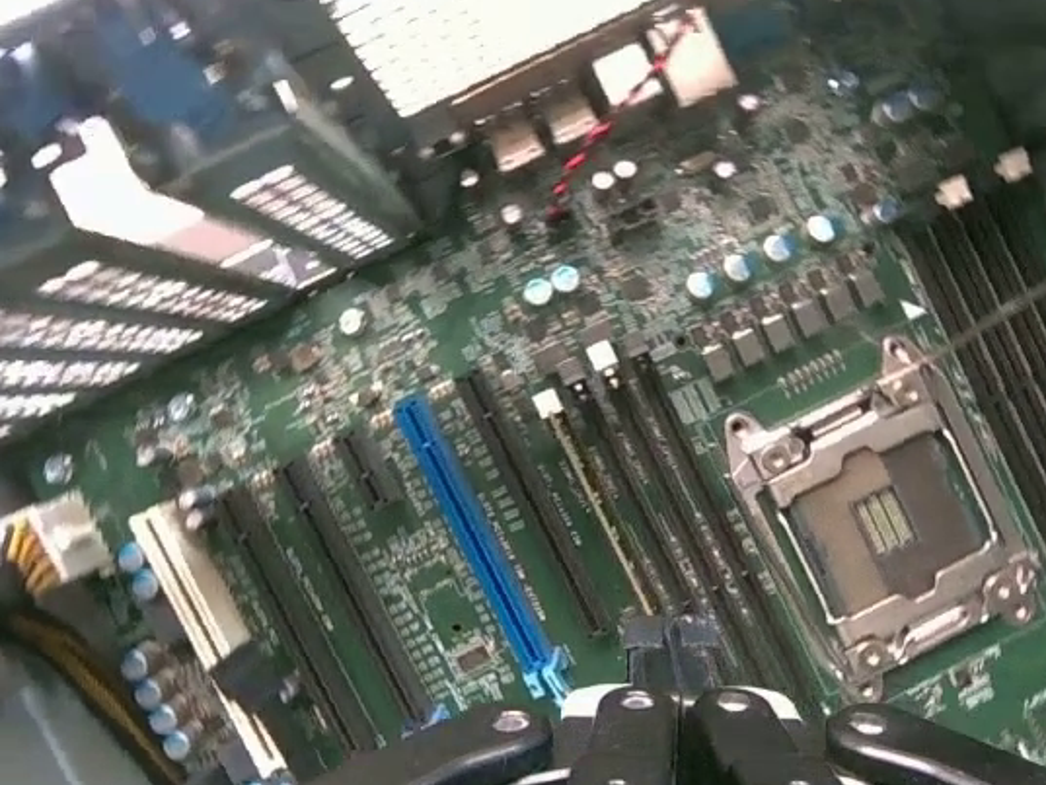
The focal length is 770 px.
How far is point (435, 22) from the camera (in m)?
0.161
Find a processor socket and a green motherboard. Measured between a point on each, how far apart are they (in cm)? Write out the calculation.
Processor socket: at (877, 497), depth ≈ 24.2 cm
Green motherboard: at (569, 365), depth ≈ 22.2 cm
Difference in the image plane ≈ 10.5 cm
Depth difference = 24.2 − 22.2 = 2.0 cm
Straight-line distance = √(difference in the image plane² + depth difference²) = √(10.5² + 2.0²) = 10.7 cm
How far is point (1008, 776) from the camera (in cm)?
8.8
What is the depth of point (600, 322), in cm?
23.4
